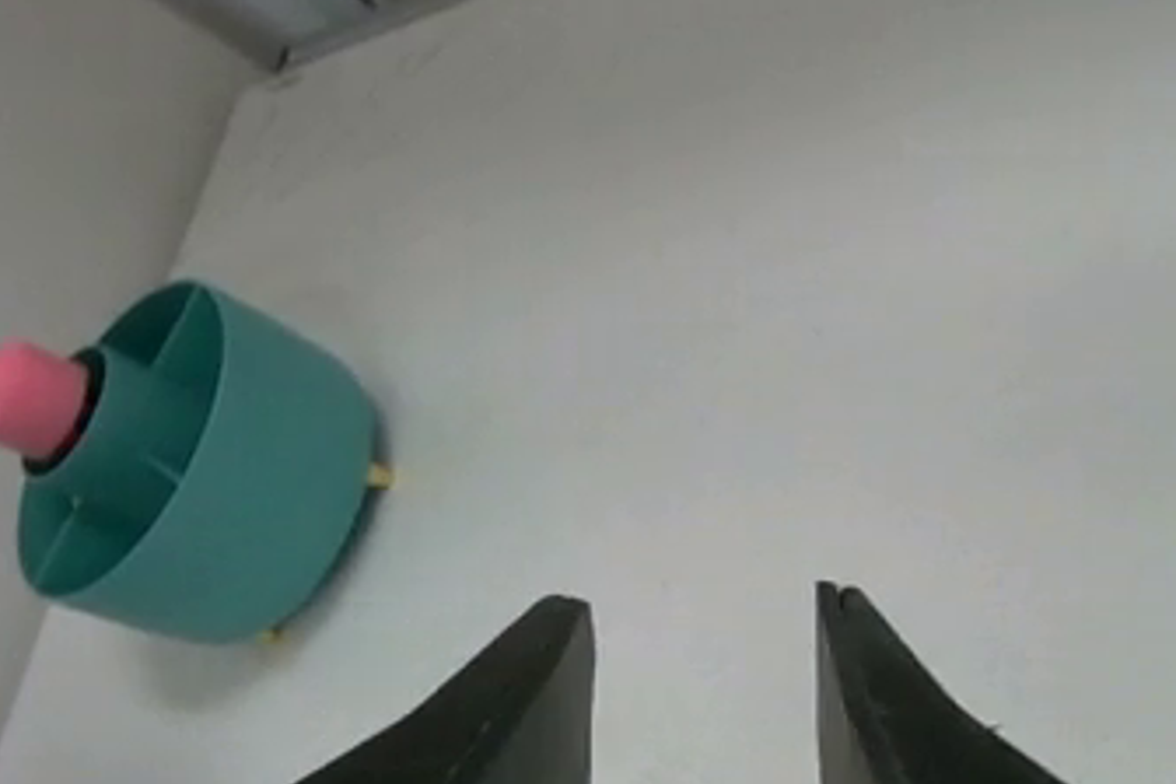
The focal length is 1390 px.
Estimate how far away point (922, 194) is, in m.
0.491
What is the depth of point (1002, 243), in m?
0.461
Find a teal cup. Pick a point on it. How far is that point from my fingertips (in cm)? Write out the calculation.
Where the fingertips would meet: pixel (703, 623), depth: about 14.9 cm
Teal cup: pixel (201, 470), depth: about 52.8 cm
Forward = object depth - fingertip depth = 52.8 - 14.9 = 37.9 cm
Right of the fingertips: about -20.6 cm
Down from the fingertips: about -0.9 cm
Straight-line distance = sqrt(forward^2 + right^2 + down^2) = sqrt(37.9^2 + (-20.6)^2 + (-0.9)^2) = 43.1 cm
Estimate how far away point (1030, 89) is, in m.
0.480
